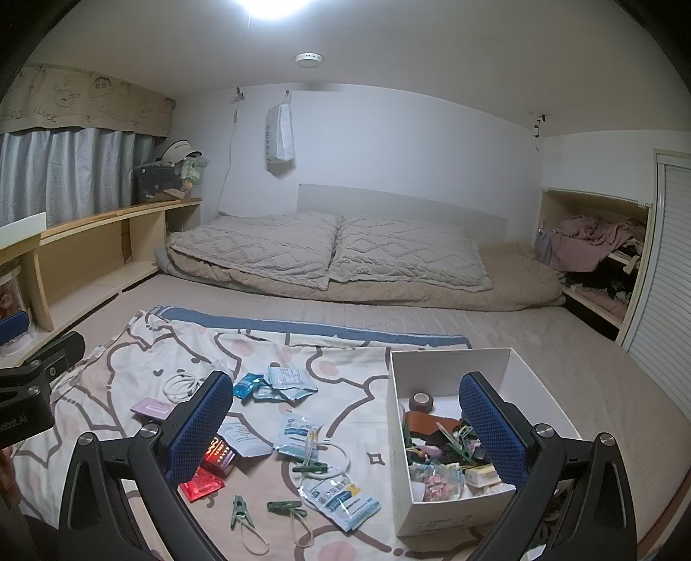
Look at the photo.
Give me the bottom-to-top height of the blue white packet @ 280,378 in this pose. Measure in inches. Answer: 1.2 inches
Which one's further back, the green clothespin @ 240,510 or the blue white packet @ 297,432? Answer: the blue white packet
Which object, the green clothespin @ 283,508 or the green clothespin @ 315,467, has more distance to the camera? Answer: the green clothespin @ 315,467
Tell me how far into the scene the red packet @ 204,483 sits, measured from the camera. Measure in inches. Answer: 10.6 inches
